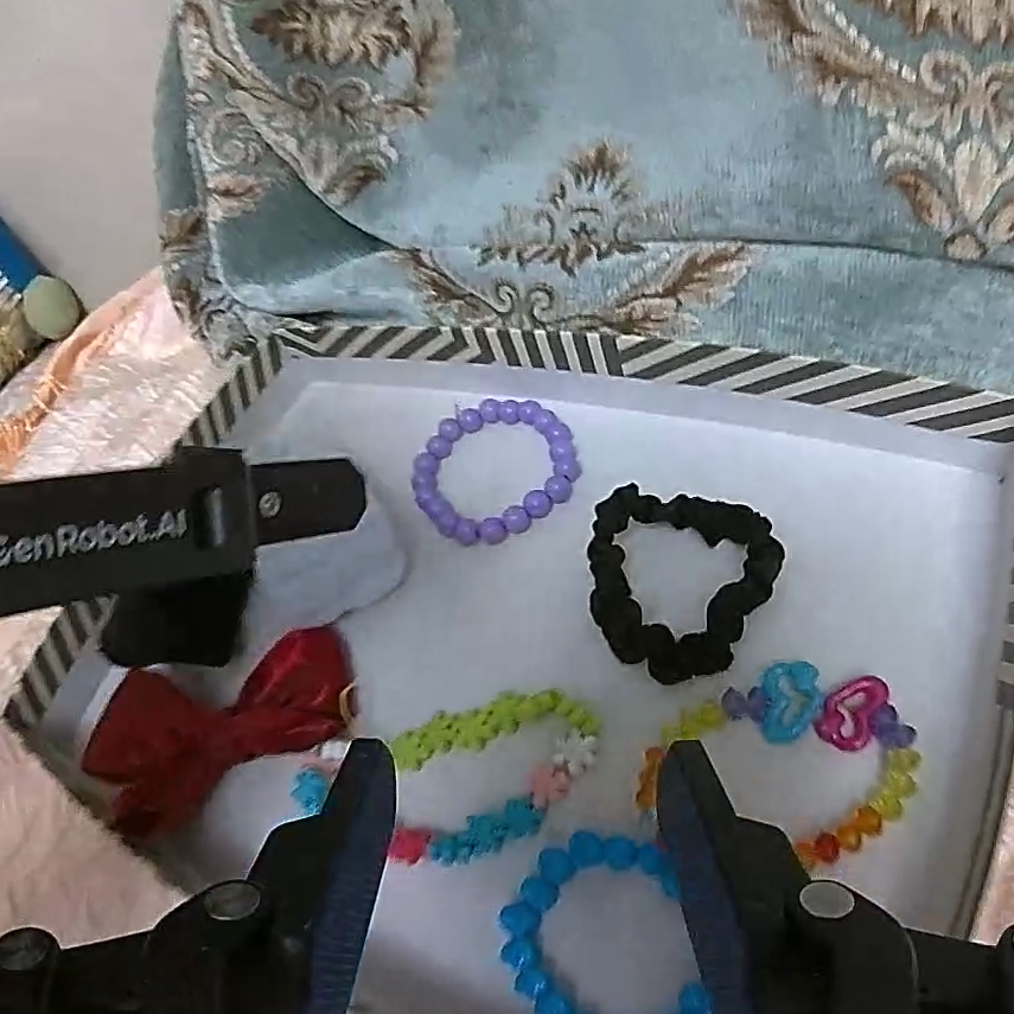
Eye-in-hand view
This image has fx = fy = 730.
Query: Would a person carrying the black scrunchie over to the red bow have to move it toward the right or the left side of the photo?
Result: Left
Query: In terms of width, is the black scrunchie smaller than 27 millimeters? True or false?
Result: False
